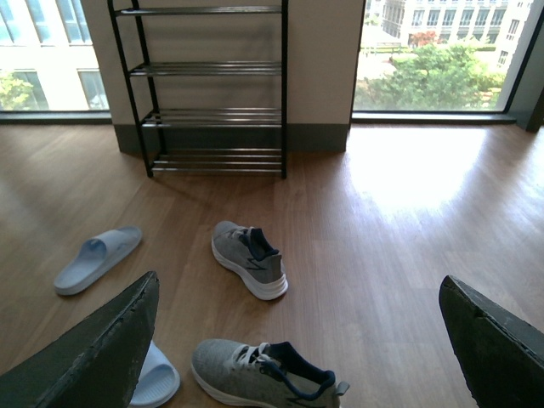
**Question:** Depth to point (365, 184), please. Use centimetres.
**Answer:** The camera is 117.7 centimetres from point (365, 184).

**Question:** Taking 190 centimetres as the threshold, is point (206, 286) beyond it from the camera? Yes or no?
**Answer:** no

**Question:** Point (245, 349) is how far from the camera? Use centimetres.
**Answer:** About 55.9 centimetres from the camera.

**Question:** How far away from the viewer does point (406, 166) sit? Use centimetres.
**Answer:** Maybe 130.2 centimetres.

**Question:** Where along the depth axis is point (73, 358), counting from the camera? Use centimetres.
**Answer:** 6.5 centimetres.

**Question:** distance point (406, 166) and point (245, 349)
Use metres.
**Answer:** About 1.014 metres apart.

